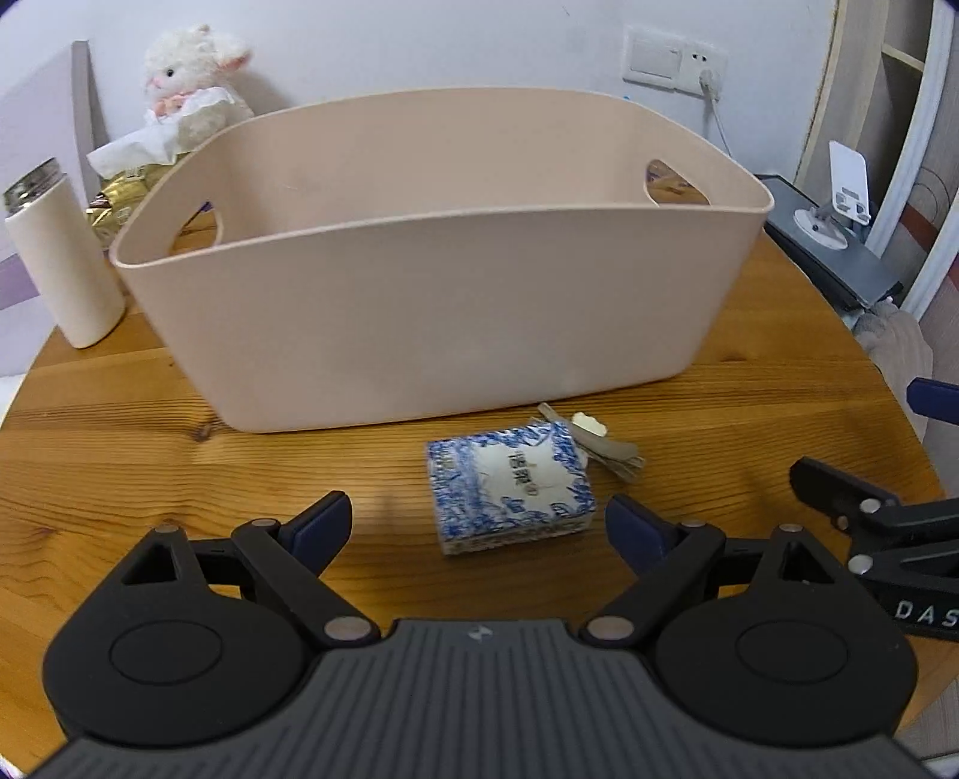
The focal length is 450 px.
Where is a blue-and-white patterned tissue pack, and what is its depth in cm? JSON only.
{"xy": [509, 485], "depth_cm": 17.8}
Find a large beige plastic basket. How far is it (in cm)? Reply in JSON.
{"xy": [444, 288], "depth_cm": 14.9}
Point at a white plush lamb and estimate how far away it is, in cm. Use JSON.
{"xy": [195, 84], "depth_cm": 35.0}
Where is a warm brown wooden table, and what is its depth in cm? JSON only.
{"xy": [120, 431], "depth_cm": 21.4}
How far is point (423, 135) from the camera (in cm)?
28.2
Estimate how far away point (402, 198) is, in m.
0.315
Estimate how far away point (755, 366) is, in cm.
25.7
